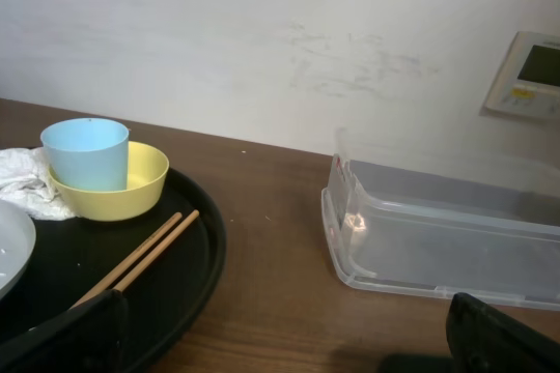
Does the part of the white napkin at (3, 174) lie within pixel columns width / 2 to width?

no

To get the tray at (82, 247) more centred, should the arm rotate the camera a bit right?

no

